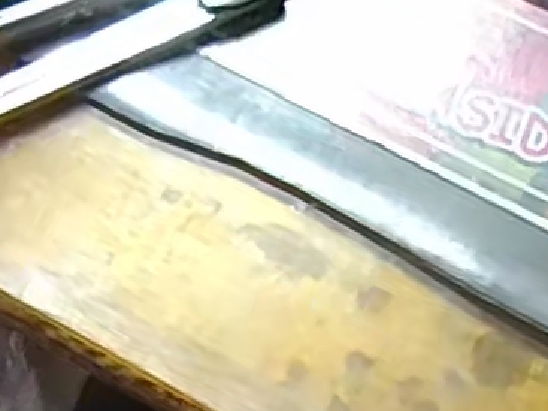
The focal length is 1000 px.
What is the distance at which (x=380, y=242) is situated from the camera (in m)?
0.243

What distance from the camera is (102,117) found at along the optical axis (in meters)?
0.259

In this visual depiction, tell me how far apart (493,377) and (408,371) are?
0.064ft

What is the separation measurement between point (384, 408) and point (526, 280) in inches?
1.81

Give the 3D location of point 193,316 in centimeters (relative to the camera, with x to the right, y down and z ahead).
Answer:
(-1.9, 2.6, 23.7)

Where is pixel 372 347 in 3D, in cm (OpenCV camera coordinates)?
(2.3, 3.3, 23.6)

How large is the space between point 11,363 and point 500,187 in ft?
1.153

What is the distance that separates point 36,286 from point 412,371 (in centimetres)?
9.1

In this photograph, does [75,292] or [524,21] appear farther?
[524,21]

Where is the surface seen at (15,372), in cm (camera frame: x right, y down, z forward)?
(-13.9, 9.0, 53.3)

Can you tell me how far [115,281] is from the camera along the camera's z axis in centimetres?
24.1

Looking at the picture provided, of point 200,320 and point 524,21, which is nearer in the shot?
point 200,320

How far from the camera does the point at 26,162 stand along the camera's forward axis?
0.254 metres

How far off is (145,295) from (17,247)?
0.112ft

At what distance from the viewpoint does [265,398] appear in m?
0.230

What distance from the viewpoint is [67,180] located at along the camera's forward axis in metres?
0.252

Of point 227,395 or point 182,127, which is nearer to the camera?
point 227,395

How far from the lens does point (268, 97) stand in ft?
0.858

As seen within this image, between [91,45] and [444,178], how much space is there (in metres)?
0.098

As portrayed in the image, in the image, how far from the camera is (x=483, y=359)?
0.770 ft

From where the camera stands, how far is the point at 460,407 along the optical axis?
0.230 metres
